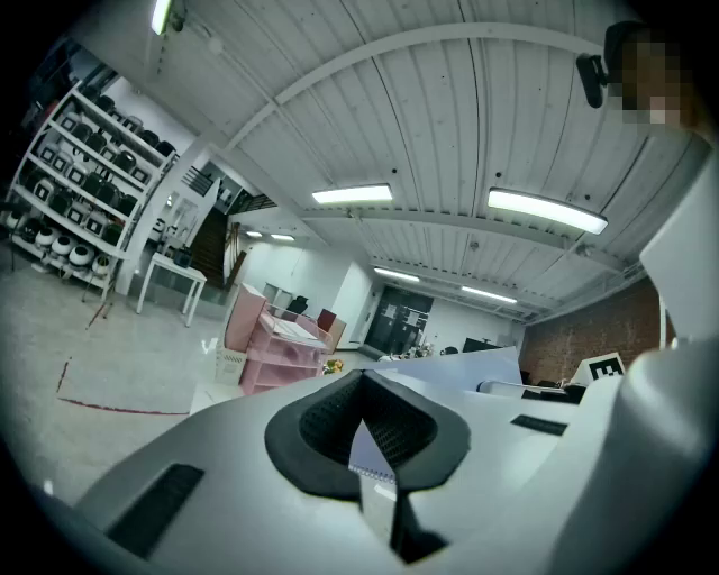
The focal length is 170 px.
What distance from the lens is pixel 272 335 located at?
470 mm

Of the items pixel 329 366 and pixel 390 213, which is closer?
pixel 329 366

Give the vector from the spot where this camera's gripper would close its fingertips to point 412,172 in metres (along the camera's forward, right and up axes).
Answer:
(1.645, 0.617, 1.435)

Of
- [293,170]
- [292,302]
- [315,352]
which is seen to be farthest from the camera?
[292,302]

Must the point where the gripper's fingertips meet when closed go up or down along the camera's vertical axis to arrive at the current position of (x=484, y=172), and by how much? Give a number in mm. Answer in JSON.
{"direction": "up", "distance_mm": 1257}

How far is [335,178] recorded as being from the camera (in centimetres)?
232.3

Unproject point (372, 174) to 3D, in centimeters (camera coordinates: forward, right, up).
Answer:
(203.0, 15.9, 152.0)

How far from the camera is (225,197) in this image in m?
6.863

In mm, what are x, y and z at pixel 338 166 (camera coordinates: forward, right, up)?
(2074, -306, 1696)

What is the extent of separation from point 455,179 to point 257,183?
3302 millimetres

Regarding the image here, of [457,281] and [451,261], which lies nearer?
[451,261]

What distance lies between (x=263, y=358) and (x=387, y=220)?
259.4 centimetres

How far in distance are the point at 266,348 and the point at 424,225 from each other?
2506mm

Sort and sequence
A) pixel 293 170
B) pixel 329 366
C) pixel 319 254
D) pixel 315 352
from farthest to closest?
pixel 319 254 → pixel 293 170 → pixel 329 366 → pixel 315 352

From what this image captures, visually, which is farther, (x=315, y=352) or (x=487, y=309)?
(x=487, y=309)

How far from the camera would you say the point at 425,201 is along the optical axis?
213.1cm

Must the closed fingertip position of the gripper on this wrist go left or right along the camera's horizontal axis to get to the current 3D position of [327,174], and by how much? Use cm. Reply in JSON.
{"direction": "left", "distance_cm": 49.5}

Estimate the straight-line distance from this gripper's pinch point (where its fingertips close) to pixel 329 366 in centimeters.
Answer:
79.6

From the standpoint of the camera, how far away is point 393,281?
5.369 meters

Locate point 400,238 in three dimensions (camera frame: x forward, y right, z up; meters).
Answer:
(3.334, 0.814, 0.999)

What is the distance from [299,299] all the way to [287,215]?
7.623 ft

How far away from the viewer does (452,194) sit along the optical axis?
1819 millimetres

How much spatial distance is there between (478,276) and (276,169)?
15.257 feet

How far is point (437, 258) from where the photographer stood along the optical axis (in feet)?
11.385

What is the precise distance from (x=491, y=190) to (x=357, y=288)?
3836mm

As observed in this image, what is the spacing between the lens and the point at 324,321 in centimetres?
385.0

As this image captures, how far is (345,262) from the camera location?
13.953 ft
